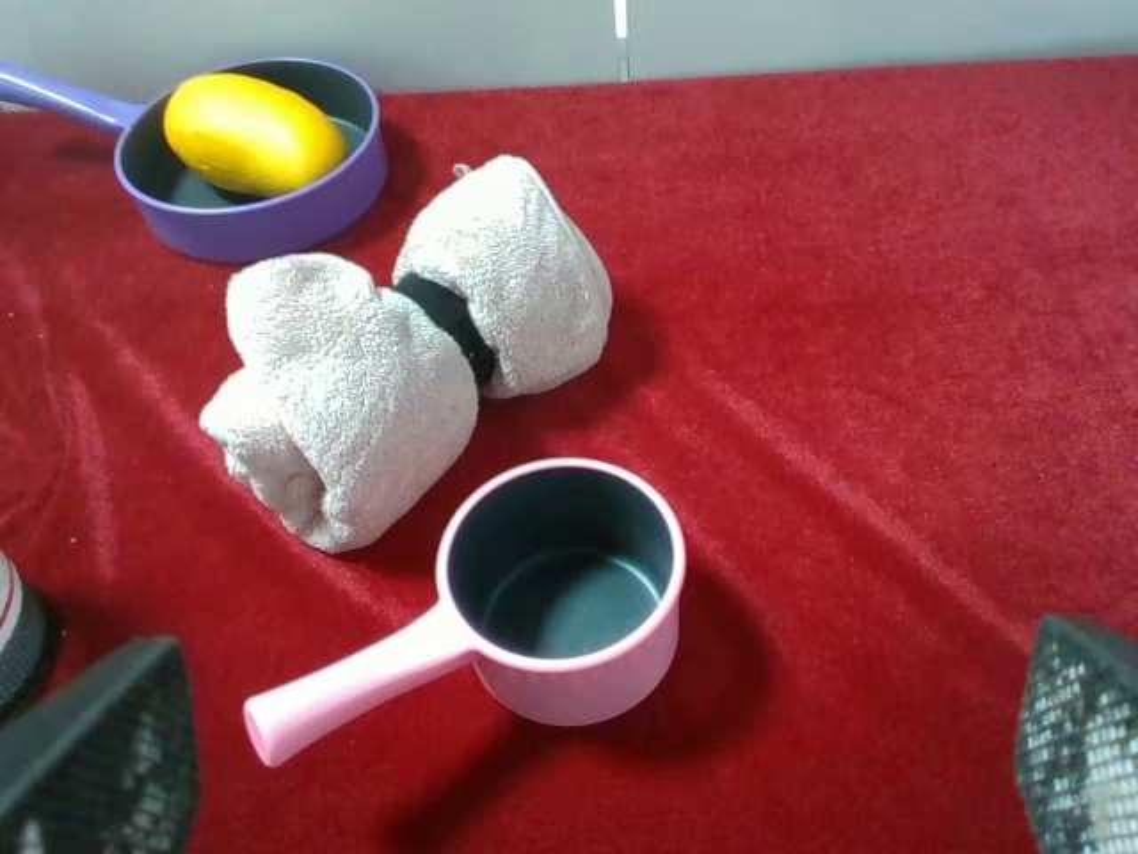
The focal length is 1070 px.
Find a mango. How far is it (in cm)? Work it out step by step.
Pixel: (255, 137)
Endpoints: (165, 108), (337, 165)
Apparent size = sqrt((337 - 165)^2 + (165 - 108)^2) = 181 px
Real size: about 10.2 cm
Depth = focal length * real size / apparent size = 1070 * 10.2 / 181 = 60.3 cm
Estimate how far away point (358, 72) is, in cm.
67.9
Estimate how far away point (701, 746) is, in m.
0.387
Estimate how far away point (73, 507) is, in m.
0.481
